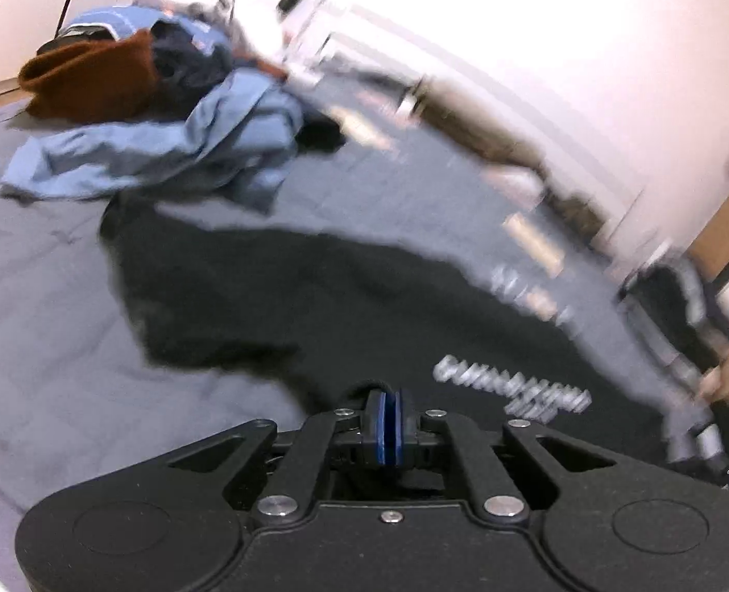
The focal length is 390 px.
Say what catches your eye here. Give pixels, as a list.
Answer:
- bed (35,322)
- black T-shirt (288,301)

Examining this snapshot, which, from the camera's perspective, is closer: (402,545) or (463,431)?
(402,545)

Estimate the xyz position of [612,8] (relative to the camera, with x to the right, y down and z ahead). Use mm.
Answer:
(1253, -1525, 1268)

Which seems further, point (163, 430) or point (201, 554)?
point (163, 430)

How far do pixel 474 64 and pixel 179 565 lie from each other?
1.986m

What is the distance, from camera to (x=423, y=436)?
0.106 m

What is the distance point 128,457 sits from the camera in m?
0.169

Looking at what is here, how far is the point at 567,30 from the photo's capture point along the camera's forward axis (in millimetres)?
1396

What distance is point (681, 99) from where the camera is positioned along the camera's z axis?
1397 mm

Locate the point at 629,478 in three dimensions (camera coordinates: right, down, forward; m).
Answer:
(0.053, 0.037, 0.058)

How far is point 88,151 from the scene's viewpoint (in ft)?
0.892

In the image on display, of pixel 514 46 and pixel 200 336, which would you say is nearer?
pixel 200 336

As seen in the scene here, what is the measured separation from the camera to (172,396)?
212 mm

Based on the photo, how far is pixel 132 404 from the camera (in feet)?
0.632

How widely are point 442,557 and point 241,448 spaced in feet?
0.177

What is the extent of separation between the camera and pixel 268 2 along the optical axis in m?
1.549

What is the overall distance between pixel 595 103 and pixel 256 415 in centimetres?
208.9

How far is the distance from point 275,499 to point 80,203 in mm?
333
